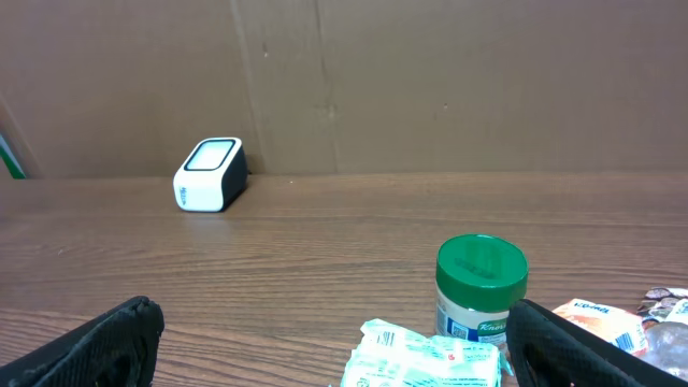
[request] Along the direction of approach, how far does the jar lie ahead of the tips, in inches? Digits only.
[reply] 5.0
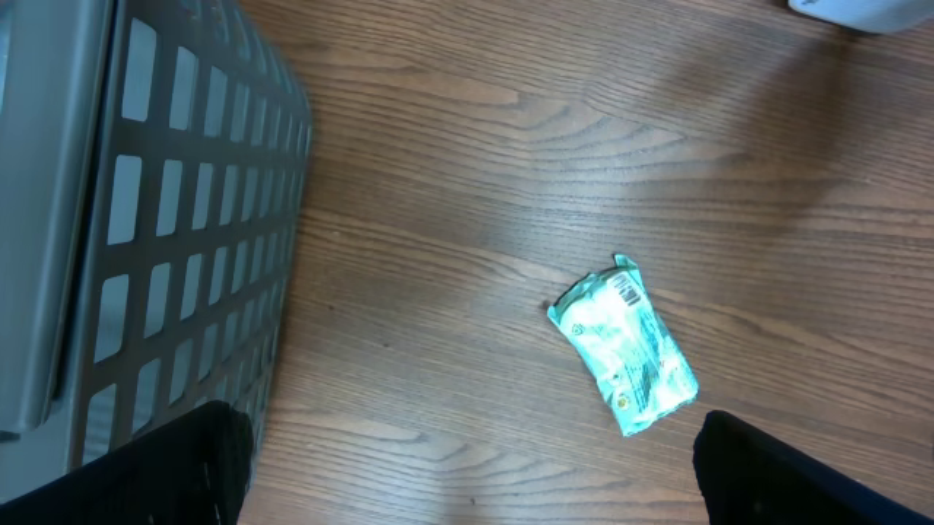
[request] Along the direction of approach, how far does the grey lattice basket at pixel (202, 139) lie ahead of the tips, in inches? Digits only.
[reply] 4.1
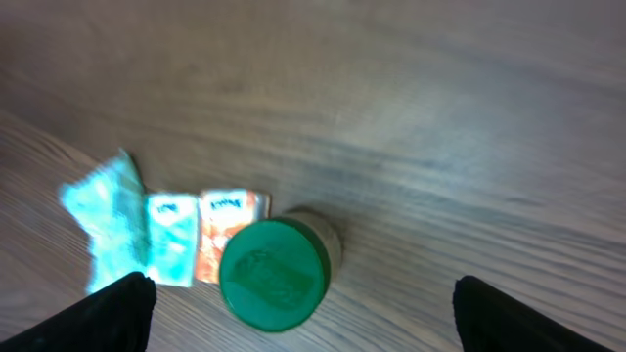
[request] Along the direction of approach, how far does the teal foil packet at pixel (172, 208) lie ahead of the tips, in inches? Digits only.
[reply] 6.1
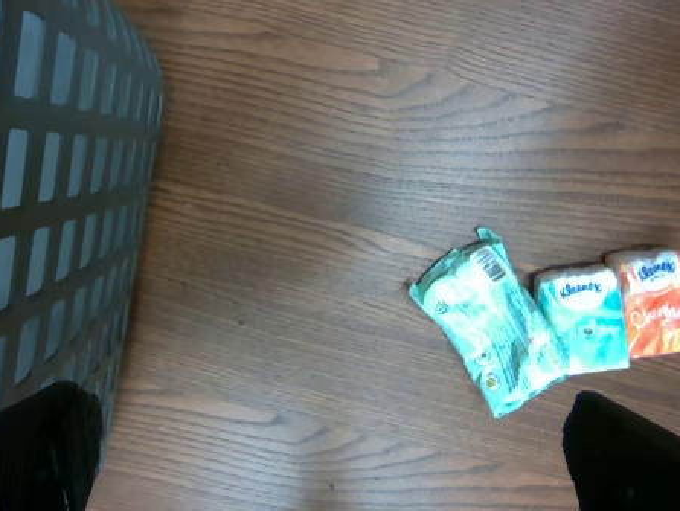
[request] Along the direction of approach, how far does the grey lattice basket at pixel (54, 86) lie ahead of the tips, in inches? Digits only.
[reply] 4.3
